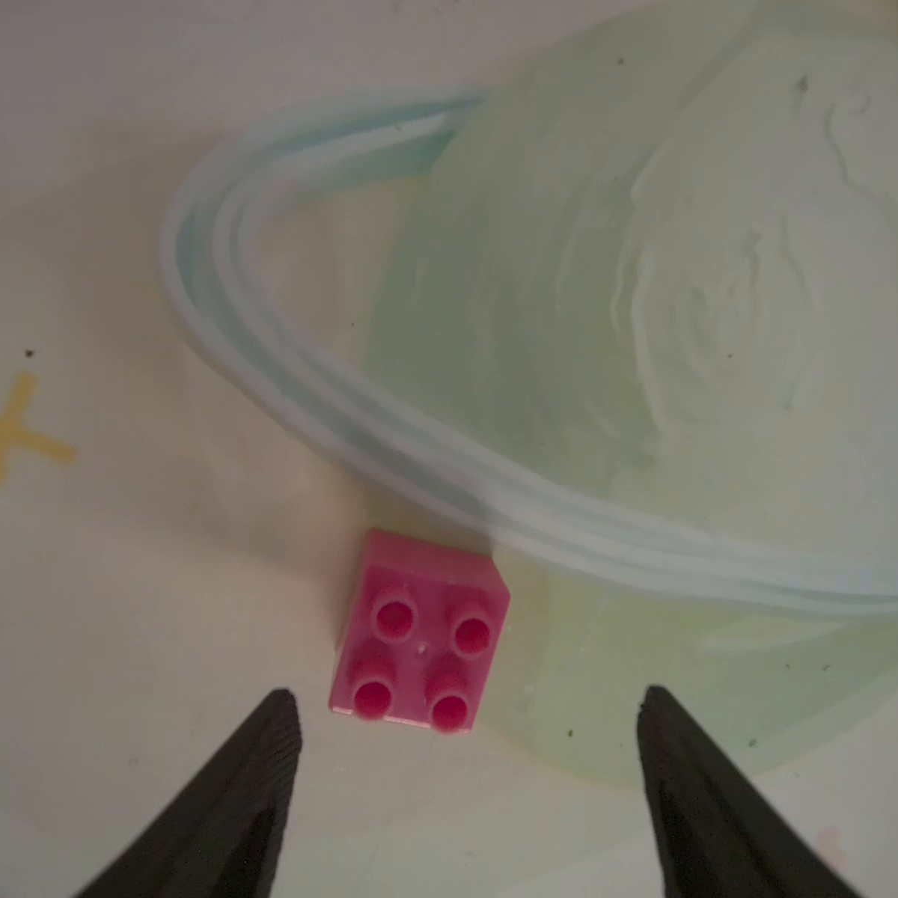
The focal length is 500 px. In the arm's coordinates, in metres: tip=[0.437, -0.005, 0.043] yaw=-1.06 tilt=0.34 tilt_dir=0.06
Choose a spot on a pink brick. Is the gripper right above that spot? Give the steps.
Pink brick: pixel (420, 633)
Going straight down, the gripper lands at: (466, 680)
Gap right in the image ≈ -0.009 m
Gap up in the image ≈ 0.010 m
Image right, in the arm's axes = (cos(yaw), sin(yaw)) = (cos(-1.06), sin(-1.06)) = (0.489, -0.872)
Image up, in the arm's axes = (-sin(yaw), cos(yaw)) = (0.872, 0.489)
Move = gap right × image right + gap up × image up = -0.009 × (0.489, -0.872) + 0.010 × (0.872, 0.489) = (0.004, 0.013) m
Target = tip + move = (0.437, -0.005) + (0.004, 0.013) = (0.441, 0.008) m
Length of the move = √(0.004² + 0.013²) = 0.014 m
Lined up (within 0.02 m)? 0.014 < 0.02, so yes
